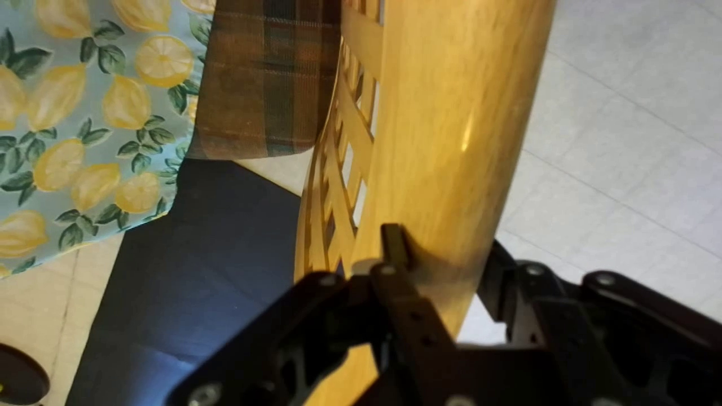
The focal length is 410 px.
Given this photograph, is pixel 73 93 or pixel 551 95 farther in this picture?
pixel 551 95

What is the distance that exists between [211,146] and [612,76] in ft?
3.113

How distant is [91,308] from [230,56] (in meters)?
1.400

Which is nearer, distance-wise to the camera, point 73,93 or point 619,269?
point 73,93

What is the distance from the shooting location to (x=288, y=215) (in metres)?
1.277

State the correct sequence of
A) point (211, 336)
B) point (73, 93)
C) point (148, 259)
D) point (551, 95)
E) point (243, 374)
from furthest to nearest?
point (211, 336) → point (148, 259) → point (551, 95) → point (73, 93) → point (243, 374)

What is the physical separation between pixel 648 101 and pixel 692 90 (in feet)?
0.315

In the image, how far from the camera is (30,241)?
586mm

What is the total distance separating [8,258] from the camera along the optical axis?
0.562m

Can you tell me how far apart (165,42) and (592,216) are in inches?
45.23

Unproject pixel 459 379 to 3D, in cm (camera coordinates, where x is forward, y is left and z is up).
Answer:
(7.5, -1.8, -3.2)

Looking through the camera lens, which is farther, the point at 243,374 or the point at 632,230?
the point at 632,230

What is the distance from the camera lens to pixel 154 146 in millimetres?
660

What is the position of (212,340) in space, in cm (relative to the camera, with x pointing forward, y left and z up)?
(153.1, 55.5, -50.7)

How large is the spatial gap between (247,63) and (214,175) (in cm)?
69.0

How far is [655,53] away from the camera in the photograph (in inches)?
38.72

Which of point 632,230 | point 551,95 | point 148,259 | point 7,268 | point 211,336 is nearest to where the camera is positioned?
point 7,268

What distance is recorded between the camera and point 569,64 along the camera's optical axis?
39.88 inches

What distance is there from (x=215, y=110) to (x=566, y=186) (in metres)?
0.952

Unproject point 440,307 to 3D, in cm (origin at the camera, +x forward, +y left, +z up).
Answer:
(15.7, -3.0, -3.9)

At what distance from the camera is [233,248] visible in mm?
1350

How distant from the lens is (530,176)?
1154 millimetres

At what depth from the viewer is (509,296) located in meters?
0.129
